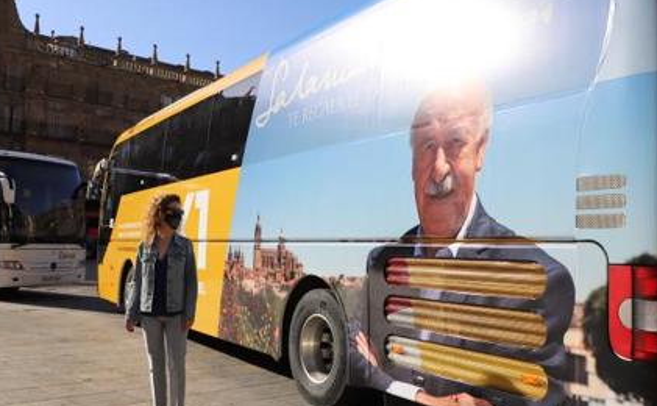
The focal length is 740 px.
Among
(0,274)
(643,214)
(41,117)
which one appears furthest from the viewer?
(41,117)

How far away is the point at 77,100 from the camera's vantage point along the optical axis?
61858mm

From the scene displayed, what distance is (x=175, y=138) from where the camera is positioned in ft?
32.8

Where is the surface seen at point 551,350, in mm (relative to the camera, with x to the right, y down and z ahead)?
(1223, 808, 4017)

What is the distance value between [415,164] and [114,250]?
8818mm

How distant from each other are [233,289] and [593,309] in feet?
15.5

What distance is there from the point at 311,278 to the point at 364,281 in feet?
3.15

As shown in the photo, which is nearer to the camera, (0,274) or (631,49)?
(631,49)

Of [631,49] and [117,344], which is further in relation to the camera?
[117,344]

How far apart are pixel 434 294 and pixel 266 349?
2.78 meters

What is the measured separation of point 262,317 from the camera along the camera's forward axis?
23.8 ft

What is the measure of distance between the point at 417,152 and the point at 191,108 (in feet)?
17.1

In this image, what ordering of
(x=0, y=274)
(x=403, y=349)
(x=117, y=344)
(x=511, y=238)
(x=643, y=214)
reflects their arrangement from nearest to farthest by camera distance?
(x=643, y=214)
(x=511, y=238)
(x=403, y=349)
(x=117, y=344)
(x=0, y=274)

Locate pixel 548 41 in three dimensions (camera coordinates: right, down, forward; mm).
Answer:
(1280, -939, 4238)

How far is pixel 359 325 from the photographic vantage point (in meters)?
5.70

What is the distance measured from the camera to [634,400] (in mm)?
3660

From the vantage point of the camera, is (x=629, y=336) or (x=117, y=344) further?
(x=117, y=344)

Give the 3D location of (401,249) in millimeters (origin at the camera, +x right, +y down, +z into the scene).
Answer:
(526, 330, 5271)

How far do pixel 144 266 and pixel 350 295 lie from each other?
1.60 metres

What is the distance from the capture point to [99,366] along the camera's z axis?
8.27 m

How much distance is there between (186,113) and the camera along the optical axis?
9809 millimetres

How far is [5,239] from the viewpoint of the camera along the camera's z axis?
15788 millimetres

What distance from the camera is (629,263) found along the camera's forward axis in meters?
3.68
